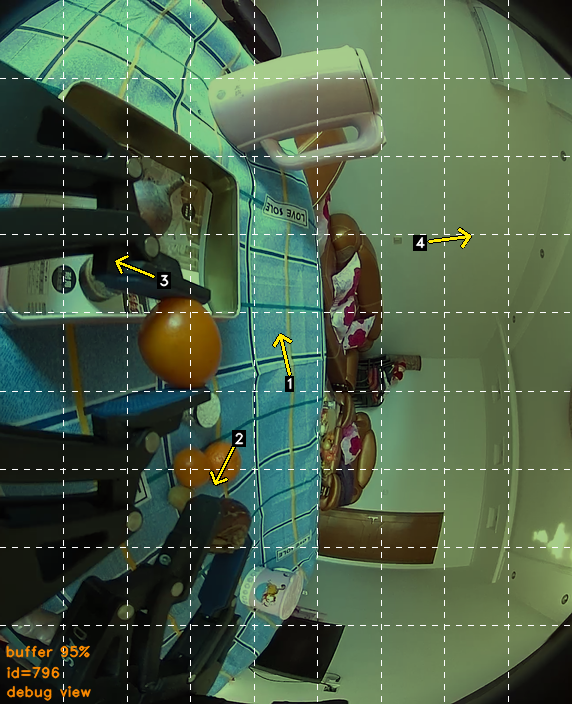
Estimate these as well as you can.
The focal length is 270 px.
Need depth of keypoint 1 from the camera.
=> 39.9 cm.
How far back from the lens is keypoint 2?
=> 27.7 cm.
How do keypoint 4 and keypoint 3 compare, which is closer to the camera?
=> Keypoint 3.
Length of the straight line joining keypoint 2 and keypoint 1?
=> 22.7 cm.
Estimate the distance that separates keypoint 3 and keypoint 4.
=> 310.7 cm.
